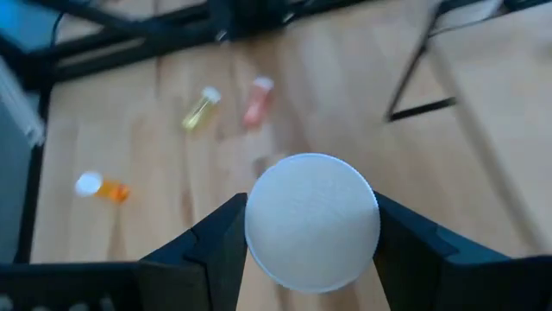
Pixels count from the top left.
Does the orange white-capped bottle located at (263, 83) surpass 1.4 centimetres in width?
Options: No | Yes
Yes
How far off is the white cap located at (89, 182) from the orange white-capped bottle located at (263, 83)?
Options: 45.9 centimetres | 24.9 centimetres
24.9 centimetres
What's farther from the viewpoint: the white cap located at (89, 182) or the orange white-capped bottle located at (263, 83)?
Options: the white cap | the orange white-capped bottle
the orange white-capped bottle
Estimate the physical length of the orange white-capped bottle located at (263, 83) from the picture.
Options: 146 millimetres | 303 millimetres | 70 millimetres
70 millimetres
